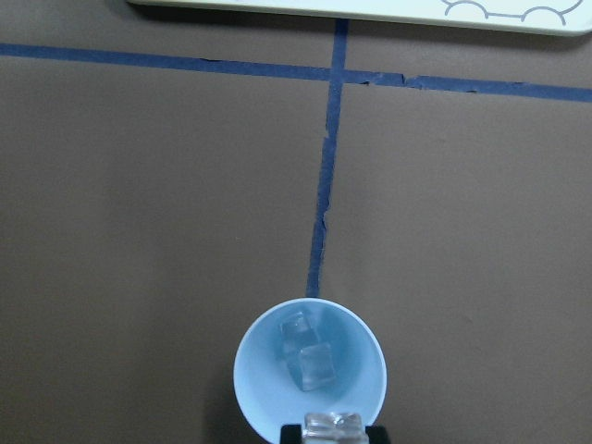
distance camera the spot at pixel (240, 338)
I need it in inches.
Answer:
11.0 in
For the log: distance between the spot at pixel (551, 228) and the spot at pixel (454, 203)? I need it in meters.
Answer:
0.063 m
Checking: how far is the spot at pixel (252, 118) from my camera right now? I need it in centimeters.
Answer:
29.2 cm
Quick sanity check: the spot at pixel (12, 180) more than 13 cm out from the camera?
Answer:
Yep
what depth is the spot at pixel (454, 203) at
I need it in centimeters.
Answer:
27.8 cm
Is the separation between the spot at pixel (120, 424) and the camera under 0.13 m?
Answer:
Nope
